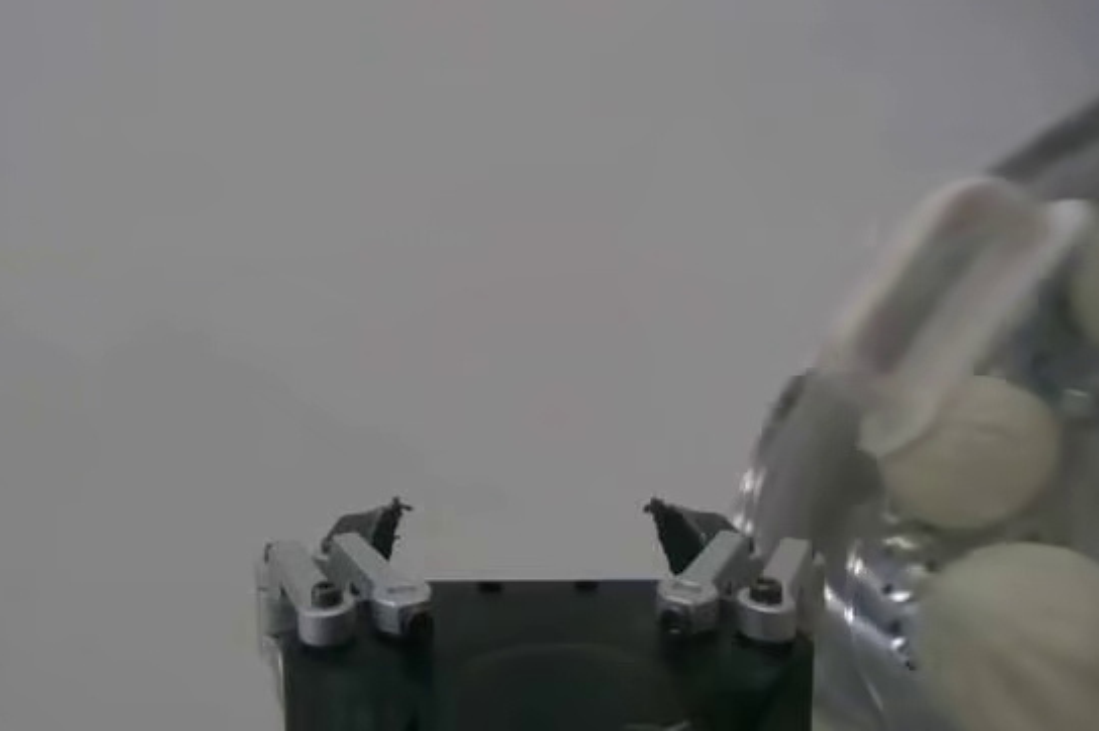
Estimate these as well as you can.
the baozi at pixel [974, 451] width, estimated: 5.0 centimetres
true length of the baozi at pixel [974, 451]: 7.6 centimetres
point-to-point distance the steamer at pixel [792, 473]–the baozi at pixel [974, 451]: 7.8 centimetres
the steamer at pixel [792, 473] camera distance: 33.9 centimetres
